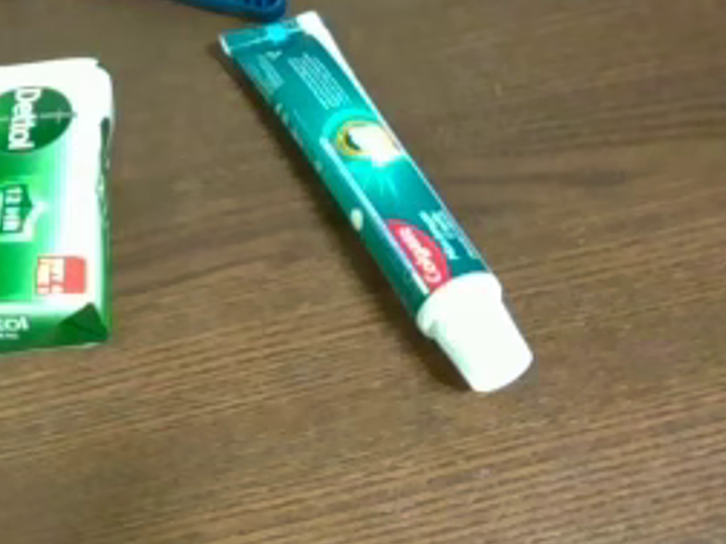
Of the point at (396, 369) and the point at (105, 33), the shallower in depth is the point at (396, 369).
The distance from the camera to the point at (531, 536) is 9 inches.
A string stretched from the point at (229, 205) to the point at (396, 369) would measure 3 inches.
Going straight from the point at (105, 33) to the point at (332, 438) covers 7 inches.
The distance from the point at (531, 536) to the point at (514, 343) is 2 inches.
